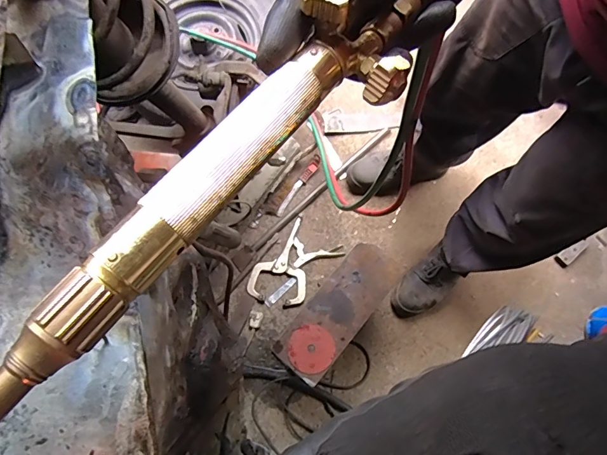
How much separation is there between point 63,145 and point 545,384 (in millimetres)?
250

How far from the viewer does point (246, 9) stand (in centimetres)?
130.0

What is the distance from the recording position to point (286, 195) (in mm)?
1243

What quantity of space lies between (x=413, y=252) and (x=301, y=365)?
1.685 feet

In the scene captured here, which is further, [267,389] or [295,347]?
[267,389]

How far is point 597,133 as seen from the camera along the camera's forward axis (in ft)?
1.726

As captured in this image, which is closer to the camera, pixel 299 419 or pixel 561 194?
pixel 561 194

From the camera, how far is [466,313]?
45.75 inches

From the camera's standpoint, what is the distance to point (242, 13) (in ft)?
4.263

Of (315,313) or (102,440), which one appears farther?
(315,313)

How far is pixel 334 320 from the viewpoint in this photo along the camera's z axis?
90.1 cm

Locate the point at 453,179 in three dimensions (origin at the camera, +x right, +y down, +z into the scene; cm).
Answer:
(46.3, -14.9, 128.6)

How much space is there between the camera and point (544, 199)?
2.109 feet

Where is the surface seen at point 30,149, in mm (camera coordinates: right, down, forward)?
(-150, -43, 227)

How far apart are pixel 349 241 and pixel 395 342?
1.014ft

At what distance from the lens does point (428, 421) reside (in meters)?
0.143

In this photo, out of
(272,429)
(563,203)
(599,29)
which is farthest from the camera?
(272,429)

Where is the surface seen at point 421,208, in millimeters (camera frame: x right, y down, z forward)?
(360, -57, 1261)

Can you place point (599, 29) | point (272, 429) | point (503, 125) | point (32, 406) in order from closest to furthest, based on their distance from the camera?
point (32, 406) → point (599, 29) → point (503, 125) → point (272, 429)

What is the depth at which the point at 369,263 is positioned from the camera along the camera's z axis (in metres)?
0.939

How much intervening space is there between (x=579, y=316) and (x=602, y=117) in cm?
85.9

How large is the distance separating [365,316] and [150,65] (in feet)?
2.128

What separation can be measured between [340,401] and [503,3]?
95.1 cm
